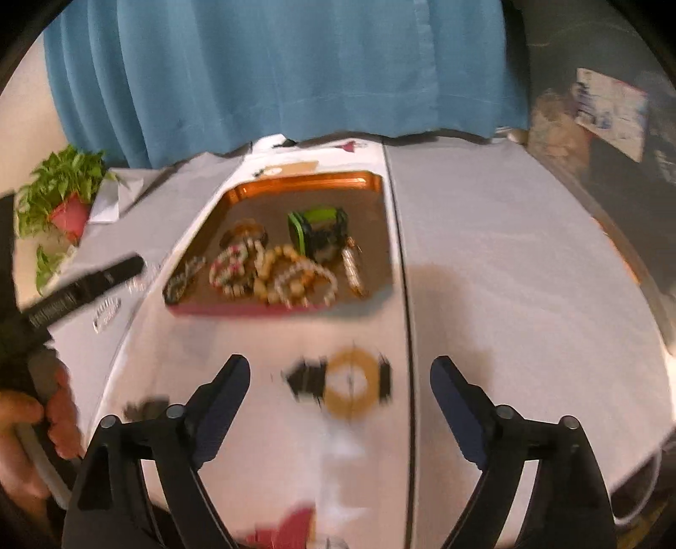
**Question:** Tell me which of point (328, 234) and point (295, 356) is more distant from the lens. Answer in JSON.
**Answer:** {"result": "point (328, 234)"}

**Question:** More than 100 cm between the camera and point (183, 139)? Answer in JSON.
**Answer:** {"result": false}

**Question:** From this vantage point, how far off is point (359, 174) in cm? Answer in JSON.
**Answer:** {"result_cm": 37.8}

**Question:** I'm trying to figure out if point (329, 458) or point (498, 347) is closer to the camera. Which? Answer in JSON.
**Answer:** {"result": "point (329, 458)"}

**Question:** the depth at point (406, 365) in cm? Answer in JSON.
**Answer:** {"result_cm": 18.4}

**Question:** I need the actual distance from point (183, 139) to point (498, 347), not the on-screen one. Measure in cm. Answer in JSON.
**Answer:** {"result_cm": 80.8}

